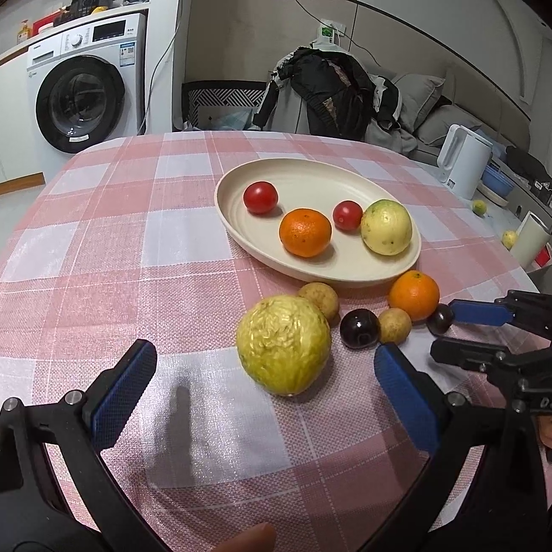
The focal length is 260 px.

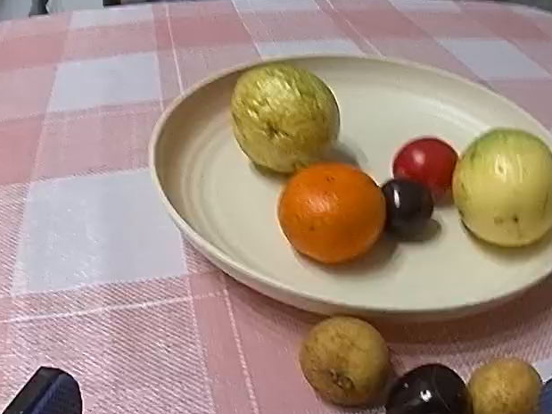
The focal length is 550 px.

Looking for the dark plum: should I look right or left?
right

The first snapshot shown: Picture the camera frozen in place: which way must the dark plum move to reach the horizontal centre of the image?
left

